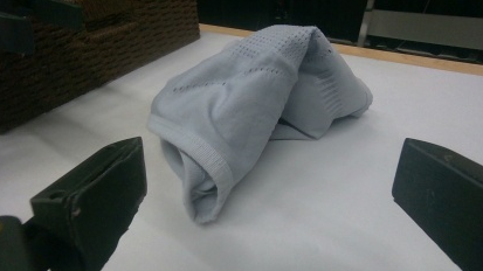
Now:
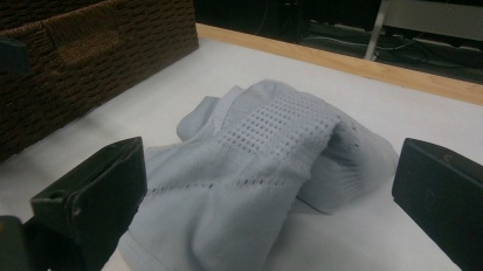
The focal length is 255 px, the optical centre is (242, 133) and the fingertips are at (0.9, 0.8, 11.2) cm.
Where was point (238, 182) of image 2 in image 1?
[244, 72]
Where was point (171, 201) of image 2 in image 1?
[193, 94]
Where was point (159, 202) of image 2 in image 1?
[185, 96]
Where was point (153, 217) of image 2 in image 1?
[181, 104]
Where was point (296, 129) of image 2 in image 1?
[285, 35]
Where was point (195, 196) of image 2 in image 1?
[212, 89]
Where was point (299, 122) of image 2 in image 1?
[288, 31]
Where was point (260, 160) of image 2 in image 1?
[260, 56]
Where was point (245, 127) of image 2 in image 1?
[248, 42]
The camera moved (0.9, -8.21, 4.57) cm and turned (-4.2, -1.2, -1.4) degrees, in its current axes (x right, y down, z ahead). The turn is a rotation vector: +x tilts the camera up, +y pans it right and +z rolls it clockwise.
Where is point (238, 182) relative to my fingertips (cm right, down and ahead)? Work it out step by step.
Same point in image 1: (244, 72)
Lens distortion: small
With the camera's turn undone = (244, 72) rotated by (4.2, 1.2, 1.4) degrees = (251, 52)
Parallax in y = 52 - 182 = -130 px
Pixels from centre = 52 - 133 = -81 px
Depth = (focal length × move down - pixels from centre × move ahead) / parallax = (255 × (-8.21) - (-81) × 4.57) / (-130) = (-2093.55 - (-370.17)) / (-130) = -1723.38 / (-130) = 13.3 cm
Right of the camera = (x - centre x) × depth / focal length = (238 - 242) × 13.3 / 255 = -0.2 cm
Down from the camera = (y - centre y) × depth / focal length = (182 - 133) × 13.3 / 255 = 2.6 cm
Offset = (right, down, depth) - fingertips = (-0.2, 2.6, 13.3) - (0.9, 0.8, 11.2) = (-1.1, 1.8, 2.1) cm
Between the fingers? no
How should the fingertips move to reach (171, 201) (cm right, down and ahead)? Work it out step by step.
Same point in image 1: (193, 94)
Lens distortion: small
With the camera's turn undone = (193, 94) rotated by (4.2, 1.2, 1.4) degrees = (199, 74)
Parallax in y = 74 - 201 = -127 px
Pixels from centre = 74 - 133 = -59 px
Depth = (focal length × move down - pixels from centre × move ahead) / parallax = (255 × (-8.21) - (-59) × 4.57) / (-127) = (-2093.55 - (-269.63)) / (-127) = -1823.92 / (-127) = 14.4 cm
Right of the camera = (x - centre x) × depth / focal length = (171 - 242) × 14.4 / 255 = -4.0 cm
Down from the camera = (y - centre y) × depth / focal length = (201 - 133) × 14.4 / 255 = 3.8 cm
Offset = (right, down, depth) - fingertips = (-4.0, 3.8, 14.4) - (0.9, 0.8, 11.2) = (-4.9, 3.0, 3.2) cm
Between the fingers? no
